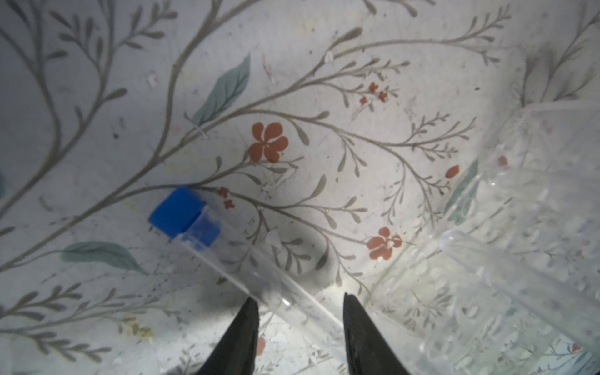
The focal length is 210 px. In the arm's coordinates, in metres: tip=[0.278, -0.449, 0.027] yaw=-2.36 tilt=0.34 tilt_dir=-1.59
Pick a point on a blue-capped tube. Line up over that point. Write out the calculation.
Blue-capped tube: at (247, 269)
Spot straight below the gripper: (293, 294)
Gap right in the picture ≈ -0.021 m
Gap up in the picture ≈ 0.015 m
Picture right, in the arm's axes = (cos(yaw), sin(yaw)) = (cos(-2.36), sin(-2.36)) = (-0.710, -0.704)
Picture up, in the arm's axes = (-sin(yaw), cos(yaw)) = (0.704, -0.710)
Move = gap right * picture right + gap up * picture up = -0.021 * (-0.710, -0.704) + 0.015 * (0.704, -0.710) = (0.025, 0.004) m
New position = tip + move = (0.278, -0.449) + (0.025, 0.004) = (0.303, -0.445) m
Distance to move = sqrt(0.025^2 + 0.004^2) = 0.025 m
Already lined up (within 0.02 m)? 0.025 >= 0.02, so no
